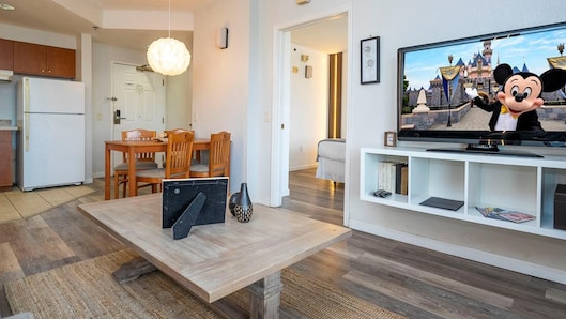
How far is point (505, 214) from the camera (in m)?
1.903
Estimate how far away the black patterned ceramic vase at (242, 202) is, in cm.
162.1
